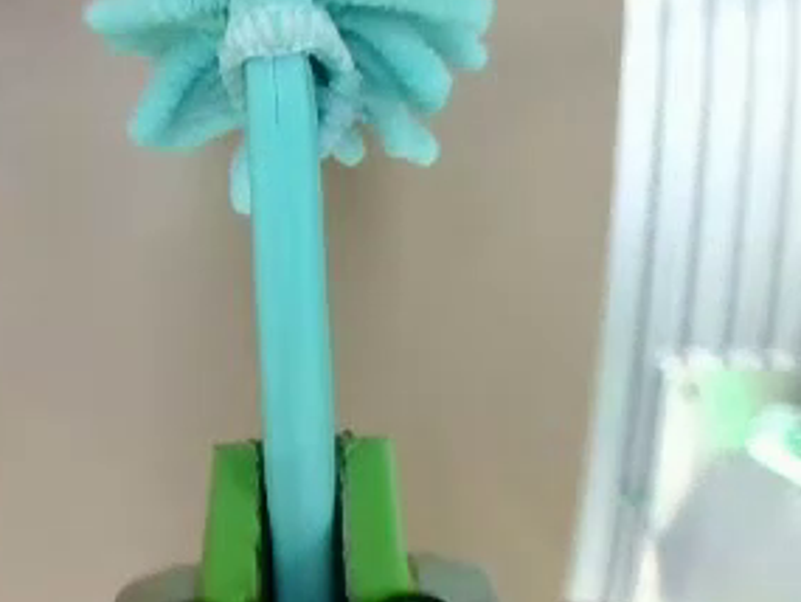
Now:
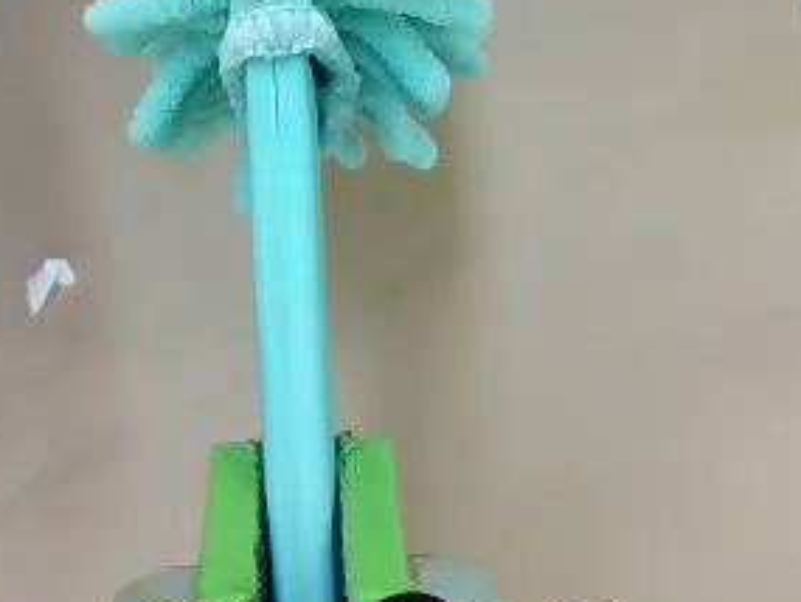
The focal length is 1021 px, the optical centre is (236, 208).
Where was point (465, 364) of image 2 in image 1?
hidden
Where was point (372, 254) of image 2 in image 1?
out of view
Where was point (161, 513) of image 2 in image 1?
out of view
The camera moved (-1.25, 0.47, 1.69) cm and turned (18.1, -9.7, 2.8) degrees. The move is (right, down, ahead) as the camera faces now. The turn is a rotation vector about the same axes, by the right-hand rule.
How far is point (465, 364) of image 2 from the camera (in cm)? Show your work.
Same point in image 1: hidden, so can't triangulate
Depth ≈ 40.5 cm
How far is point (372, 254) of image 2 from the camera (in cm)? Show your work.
Same point in image 1: out of view, so can't triangulate
Depth ≈ 42.2 cm
